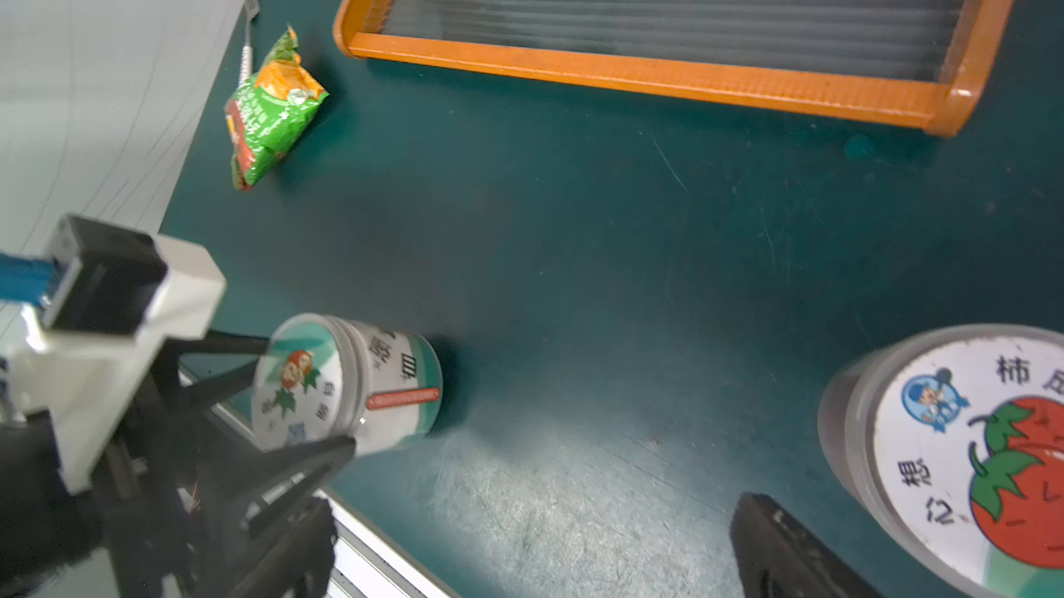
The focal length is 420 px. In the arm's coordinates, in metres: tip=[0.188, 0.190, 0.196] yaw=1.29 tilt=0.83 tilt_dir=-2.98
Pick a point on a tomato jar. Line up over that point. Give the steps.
Tomato jar: pixel (988, 459)
Where the gripper would land: (661, 453)
Offset right in the image ≈ 0.118 m
Offset up in the image ≈ 0.009 m
Image right, in the arm's axes = (cos(yaw), sin(yaw)) = (cos(1.29), sin(1.29)) = (0.277, 0.961)
Image up, in the arm's axes = (-sin(yaw), cos(yaw)) = (-0.961, 0.277)
Move = offset right * image right + offset up * image up = 0.118 * (0.277, 0.961) + 0.009 * (-0.961, 0.277) = (0.024, 0.116) m
New position = tip + move = (0.188, 0.190) + (0.024, 0.116) = (0.212, 0.306) m
Distance to move = sqrt(0.024^2 + 0.116^2) = 0.118 m
Lined up before moving (within 0.02 m)? 0.118 >= 0.02, so no
